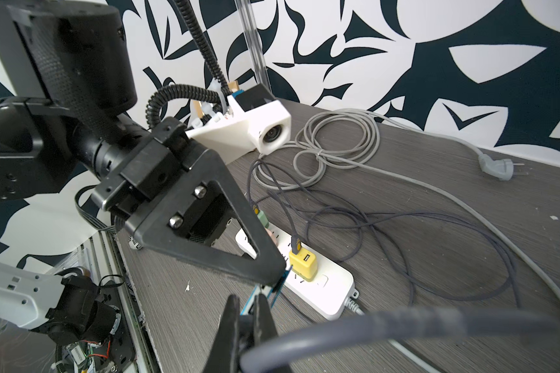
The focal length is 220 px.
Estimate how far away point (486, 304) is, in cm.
28.5
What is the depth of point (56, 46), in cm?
11.5
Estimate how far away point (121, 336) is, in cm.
42.4
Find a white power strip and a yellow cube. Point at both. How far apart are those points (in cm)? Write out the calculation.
White power strip: at (326, 292), depth: about 32.9 cm
Yellow cube: at (304, 262), depth: about 32.7 cm
Difference in the image plane: about 5.4 cm
Depth difference = 32.9 - 32.7 = 0.2 cm
Total distance = sqrt(difference in the image plane^2 + depth difference^2) = sqrt(5.4^2 + 0.2^2) = 5.4 cm
